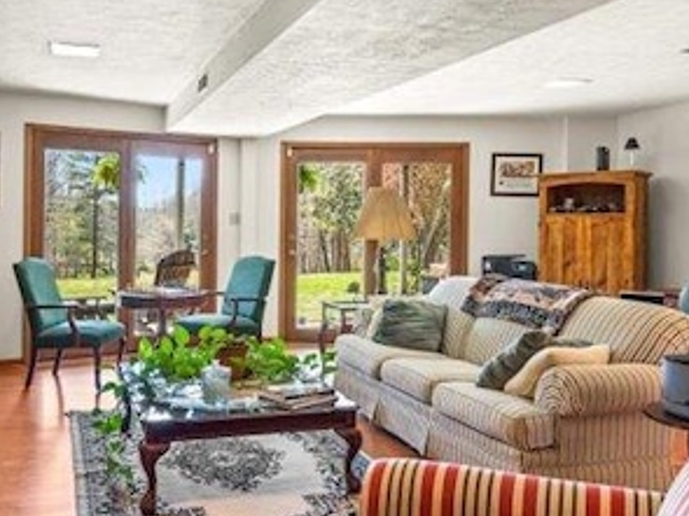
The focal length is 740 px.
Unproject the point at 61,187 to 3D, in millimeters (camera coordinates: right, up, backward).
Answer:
(-2468, 615, -6161)

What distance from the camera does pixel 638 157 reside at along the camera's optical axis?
24.5 feet

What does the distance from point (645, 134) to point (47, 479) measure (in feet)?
20.3

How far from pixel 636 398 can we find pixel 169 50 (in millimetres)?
3142

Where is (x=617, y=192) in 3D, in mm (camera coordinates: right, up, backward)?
(2463, 619, -7136)

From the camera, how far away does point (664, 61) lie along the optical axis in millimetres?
5068

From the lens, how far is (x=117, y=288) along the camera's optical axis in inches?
253

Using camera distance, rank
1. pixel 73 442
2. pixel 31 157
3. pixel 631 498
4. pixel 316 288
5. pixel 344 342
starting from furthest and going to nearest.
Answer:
pixel 316 288 > pixel 31 157 > pixel 344 342 > pixel 73 442 > pixel 631 498

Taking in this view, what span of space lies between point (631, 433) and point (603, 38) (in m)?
2.25

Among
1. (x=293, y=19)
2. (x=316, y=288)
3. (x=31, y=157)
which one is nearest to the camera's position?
(x=293, y=19)

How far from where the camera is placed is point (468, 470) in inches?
73.3

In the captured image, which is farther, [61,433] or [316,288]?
[316,288]

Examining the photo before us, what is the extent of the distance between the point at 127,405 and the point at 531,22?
2.54 meters

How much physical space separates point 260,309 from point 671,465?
308cm

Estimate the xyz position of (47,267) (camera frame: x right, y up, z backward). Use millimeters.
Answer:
(-2239, -66, -5337)

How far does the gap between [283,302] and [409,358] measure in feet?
10.5

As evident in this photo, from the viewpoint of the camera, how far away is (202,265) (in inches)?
274

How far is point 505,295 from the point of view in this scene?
4507 millimetres

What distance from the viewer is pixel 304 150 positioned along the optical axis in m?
7.34

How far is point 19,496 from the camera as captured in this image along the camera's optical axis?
322 cm

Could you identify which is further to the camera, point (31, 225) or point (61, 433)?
point (31, 225)

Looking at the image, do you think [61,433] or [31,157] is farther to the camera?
[31,157]

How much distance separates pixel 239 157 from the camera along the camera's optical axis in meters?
7.10
